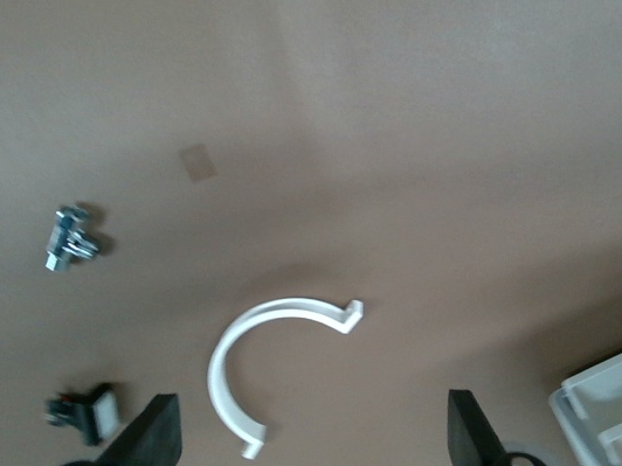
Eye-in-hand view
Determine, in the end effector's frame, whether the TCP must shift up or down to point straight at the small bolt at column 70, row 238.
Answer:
Up
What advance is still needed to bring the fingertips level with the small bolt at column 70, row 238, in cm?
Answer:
22.7 cm
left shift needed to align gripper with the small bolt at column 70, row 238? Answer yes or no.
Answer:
Yes
